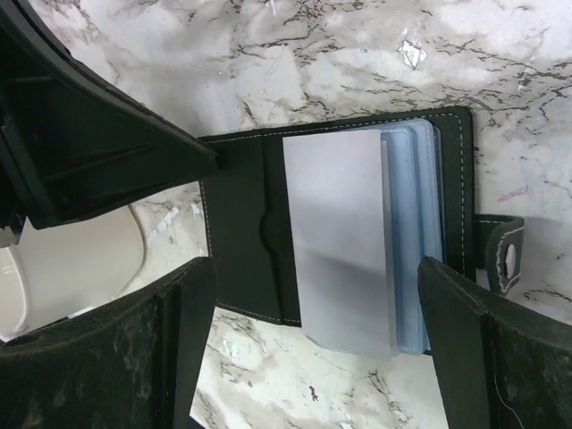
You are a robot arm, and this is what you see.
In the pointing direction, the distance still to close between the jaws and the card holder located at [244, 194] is 6.3 cm.
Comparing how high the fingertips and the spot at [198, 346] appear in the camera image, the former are higher.
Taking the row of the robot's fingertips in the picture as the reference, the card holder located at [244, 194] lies above it.
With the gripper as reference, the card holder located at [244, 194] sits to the left.
